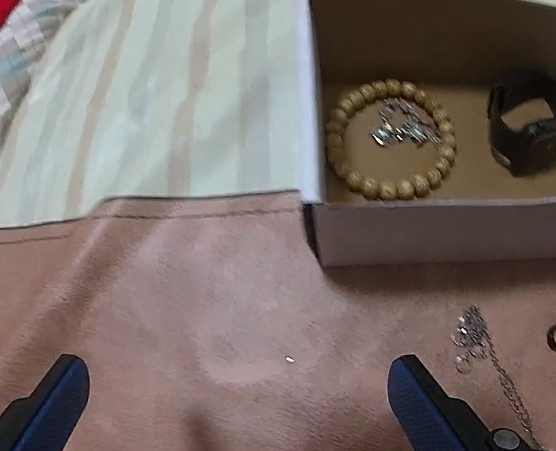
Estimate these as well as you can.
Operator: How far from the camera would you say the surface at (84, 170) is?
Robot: 23.3 centimeters
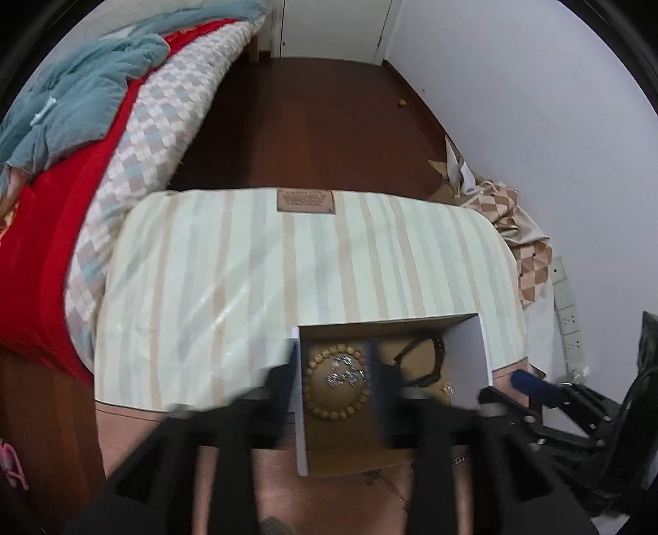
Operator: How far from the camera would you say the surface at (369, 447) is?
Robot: 21.1 centimeters
